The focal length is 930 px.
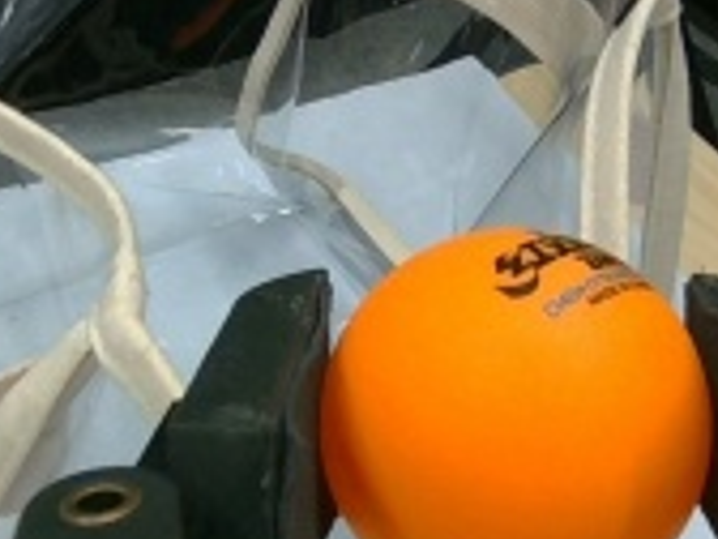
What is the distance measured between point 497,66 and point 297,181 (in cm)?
15.4

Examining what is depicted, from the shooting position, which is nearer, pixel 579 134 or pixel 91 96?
pixel 579 134

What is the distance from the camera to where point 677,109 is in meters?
0.215

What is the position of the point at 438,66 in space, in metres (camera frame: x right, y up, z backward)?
(0.045, 0.112, -0.514)

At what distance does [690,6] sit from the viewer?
1665mm

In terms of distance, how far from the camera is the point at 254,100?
38.7 centimetres

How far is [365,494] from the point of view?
85mm

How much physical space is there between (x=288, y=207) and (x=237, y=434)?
1.212ft

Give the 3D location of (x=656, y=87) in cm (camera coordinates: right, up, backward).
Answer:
(6.8, 4.2, -21.0)

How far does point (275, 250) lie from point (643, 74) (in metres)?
0.239

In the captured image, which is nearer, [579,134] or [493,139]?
[579,134]

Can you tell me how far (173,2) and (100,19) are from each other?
0.027 meters

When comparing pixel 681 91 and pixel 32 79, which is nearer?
pixel 681 91

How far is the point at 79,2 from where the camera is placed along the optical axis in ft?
1.041

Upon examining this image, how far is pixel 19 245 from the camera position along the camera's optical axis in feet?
1.349

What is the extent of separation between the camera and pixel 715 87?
5.175 ft

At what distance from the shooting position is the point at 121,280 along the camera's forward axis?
0.159 meters

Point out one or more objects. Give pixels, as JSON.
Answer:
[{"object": "orange ball", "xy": [514, 421]}]
